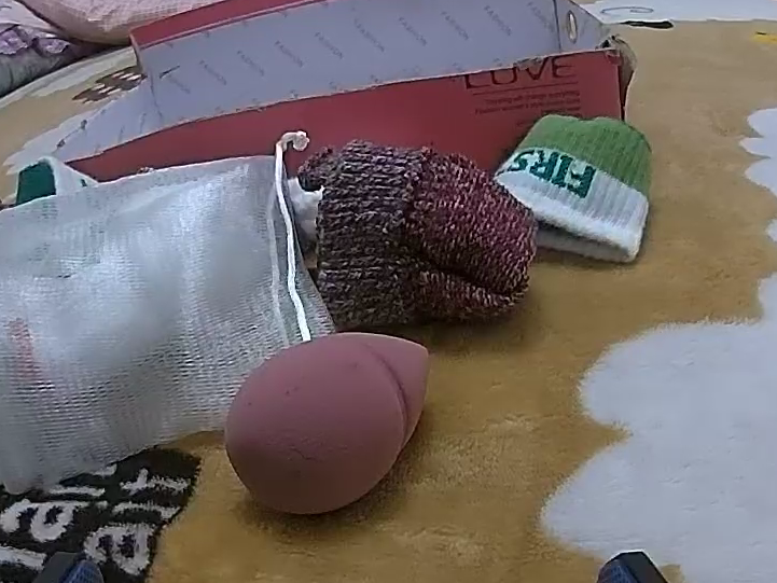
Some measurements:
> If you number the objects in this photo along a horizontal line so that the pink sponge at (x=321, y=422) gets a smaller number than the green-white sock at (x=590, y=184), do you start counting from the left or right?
left
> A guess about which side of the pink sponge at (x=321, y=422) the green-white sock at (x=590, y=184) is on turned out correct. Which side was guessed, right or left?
right
